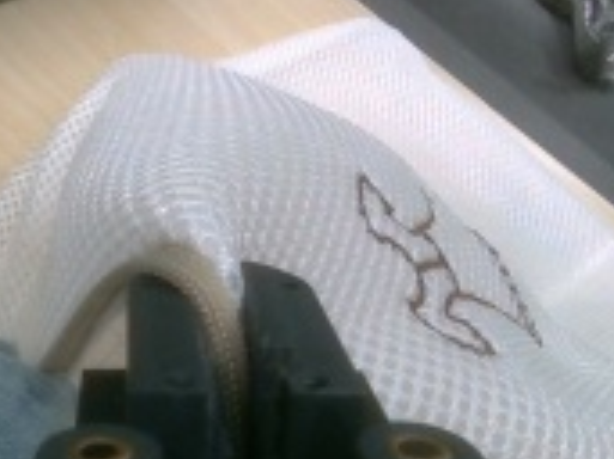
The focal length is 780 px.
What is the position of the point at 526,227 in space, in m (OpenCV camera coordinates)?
(0.102, 0.000, 0.406)

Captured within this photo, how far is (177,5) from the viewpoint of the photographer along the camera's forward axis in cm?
41.5

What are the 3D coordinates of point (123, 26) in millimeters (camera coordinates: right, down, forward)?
(-92, -102, 388)

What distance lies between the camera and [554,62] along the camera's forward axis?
2257mm

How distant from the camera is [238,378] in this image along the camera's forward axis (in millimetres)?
95

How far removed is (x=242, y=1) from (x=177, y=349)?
38.1 centimetres

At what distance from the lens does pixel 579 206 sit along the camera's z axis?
0.431 metres

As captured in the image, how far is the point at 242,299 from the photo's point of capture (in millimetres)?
108

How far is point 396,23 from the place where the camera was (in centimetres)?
207.5

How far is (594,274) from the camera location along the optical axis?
40.5 centimetres

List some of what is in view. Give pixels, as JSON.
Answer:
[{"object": "white mesh bag", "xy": [385, 202]}]

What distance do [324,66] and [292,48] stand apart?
0.063 feet

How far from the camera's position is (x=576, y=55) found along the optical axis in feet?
7.586
